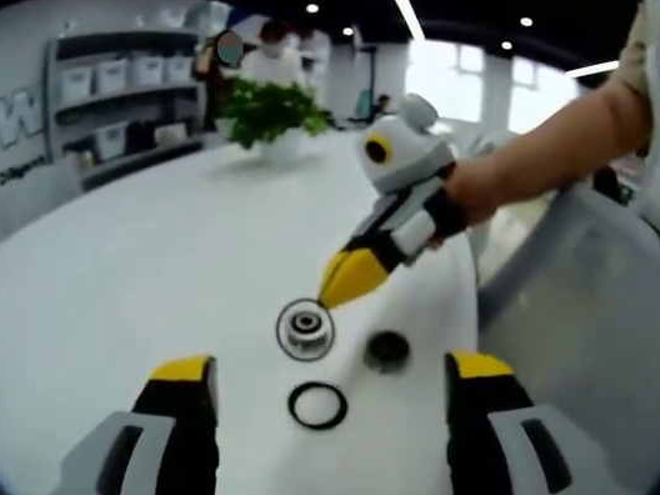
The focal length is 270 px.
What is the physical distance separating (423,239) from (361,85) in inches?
206.66

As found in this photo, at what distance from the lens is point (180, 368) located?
89 mm

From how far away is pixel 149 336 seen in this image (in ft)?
0.75

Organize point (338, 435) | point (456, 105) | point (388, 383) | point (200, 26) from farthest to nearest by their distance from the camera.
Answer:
point (456, 105) > point (200, 26) > point (388, 383) > point (338, 435)

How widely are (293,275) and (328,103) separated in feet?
17.45

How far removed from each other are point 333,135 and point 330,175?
0.88 m

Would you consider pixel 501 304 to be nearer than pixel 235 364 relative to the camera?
No

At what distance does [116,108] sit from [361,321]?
273.9 cm

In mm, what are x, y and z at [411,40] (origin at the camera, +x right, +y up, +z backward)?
(1590, 3902, -3743)

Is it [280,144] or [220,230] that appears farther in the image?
[280,144]

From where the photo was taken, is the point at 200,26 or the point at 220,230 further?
the point at 200,26

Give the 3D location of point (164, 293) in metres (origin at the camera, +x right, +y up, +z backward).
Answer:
(-0.212, -0.061, -0.291)

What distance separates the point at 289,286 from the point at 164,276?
18.2cm

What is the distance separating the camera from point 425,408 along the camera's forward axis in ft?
0.61

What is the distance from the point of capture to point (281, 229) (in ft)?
1.47

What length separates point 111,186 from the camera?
699 mm

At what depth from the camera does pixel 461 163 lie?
228mm

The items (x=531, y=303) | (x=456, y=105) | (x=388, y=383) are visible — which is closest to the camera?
(x=388, y=383)

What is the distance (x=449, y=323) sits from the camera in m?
0.27

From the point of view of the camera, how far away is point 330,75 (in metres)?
4.50

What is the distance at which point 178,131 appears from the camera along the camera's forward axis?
2.02 m

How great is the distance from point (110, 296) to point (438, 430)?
1.337 ft

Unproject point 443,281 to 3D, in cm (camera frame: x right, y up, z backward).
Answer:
(15.2, -4.7, -33.2)
